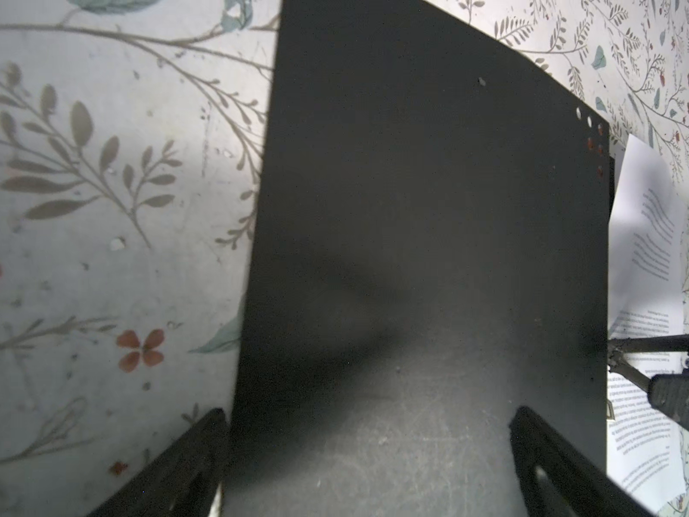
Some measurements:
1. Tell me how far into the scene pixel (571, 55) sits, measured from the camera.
227 mm.
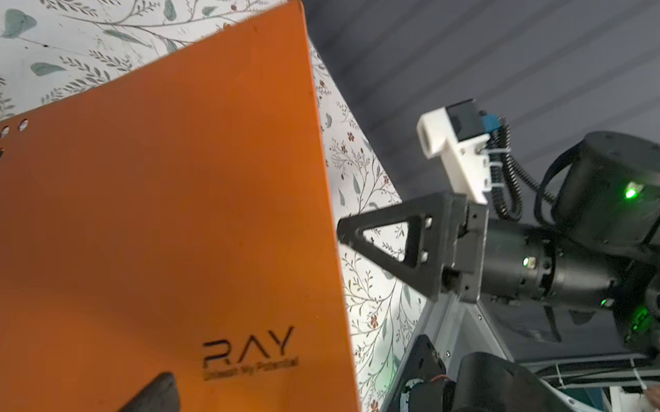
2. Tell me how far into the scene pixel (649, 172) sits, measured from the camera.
187 mm.
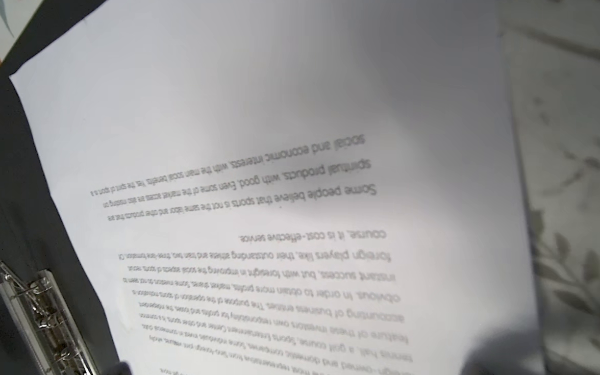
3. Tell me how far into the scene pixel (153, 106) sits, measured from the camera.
128 mm.
